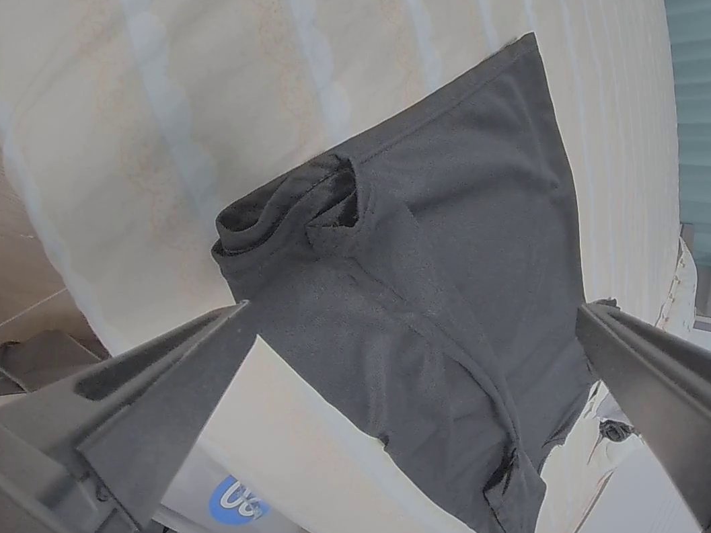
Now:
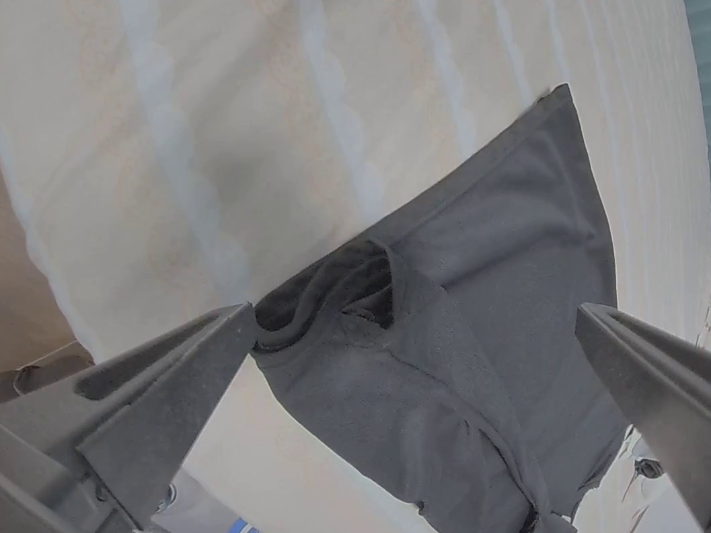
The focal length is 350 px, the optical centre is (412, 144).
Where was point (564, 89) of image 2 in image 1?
[530, 37]
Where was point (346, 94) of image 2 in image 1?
[317, 17]
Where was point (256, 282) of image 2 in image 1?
[224, 189]
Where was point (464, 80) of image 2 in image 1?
[431, 17]
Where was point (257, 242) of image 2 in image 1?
[226, 150]
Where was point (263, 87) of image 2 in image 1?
[237, 4]
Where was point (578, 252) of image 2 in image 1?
[542, 199]
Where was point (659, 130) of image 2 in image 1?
[627, 96]
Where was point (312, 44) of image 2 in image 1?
out of view
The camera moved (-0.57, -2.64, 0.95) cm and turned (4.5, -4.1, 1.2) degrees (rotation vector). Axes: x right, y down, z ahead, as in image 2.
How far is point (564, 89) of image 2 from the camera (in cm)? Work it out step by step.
Match in image 1: (530, 37)
Lens distortion: too large to triangulate
Estimated depth ≈ 29.2 cm
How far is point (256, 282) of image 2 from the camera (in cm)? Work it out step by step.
Match in image 1: (224, 189)
Lens distortion: too large to triangulate
Estimated depth ≈ 13.9 cm
